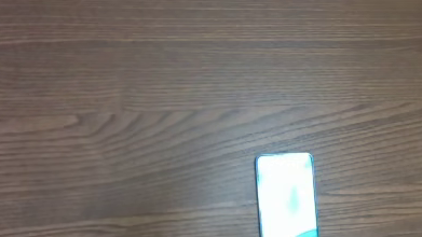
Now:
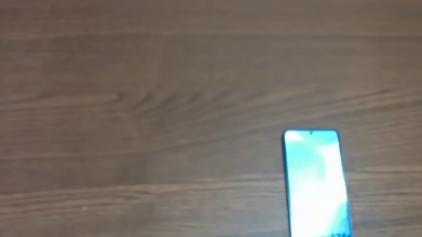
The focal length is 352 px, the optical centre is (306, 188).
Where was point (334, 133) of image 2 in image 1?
[307, 156]
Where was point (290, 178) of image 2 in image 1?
[263, 206]
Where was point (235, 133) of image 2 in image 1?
[207, 158]
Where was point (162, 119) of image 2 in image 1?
[128, 144]
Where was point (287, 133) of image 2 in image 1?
[260, 158]
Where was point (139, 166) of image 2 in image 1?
[108, 198]
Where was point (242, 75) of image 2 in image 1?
[212, 92]
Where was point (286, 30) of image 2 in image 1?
[260, 35]
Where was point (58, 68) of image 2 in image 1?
[4, 86]
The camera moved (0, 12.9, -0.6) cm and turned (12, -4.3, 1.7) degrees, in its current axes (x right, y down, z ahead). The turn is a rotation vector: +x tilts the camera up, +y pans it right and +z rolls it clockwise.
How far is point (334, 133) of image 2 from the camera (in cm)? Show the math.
Match in image 1: (307, 156)
Lens distortion: small
Without the rotation = (307, 156) rotated by (-12, 4.3, -1.7) degrees = (334, 230)
Parallax in y = 230 - 133 = 97 px
Pixels from centre = 230 - 188 = 42 px
Depth = (focal length * move down - pixels from centre * move ahead) / parallax = (352 * 12.9 - 42 * (-0.6)) / 97 = (4540.8 - (-25.2)) / 97 = 4566 / 97 = 47.1 cm
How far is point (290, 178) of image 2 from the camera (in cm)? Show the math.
Match in image 1: (263, 206)
Lens distortion: small
Without the rotation = (263, 206) rotated by (-12, 4.3, -1.7) degrees = (290, 282)
Parallax in y = 282 - 178 = 104 px
Pixels from centre = 282 - 188 = 94 px
Depth = (focal length * move down - pixels from centre * move ahead) / parallax = (352 * 12.9 - 94 * (-0.6)) / 104 = (4540.8 - (-56.4)) / 104 = 4597.2 / 104 = 44.2 cm
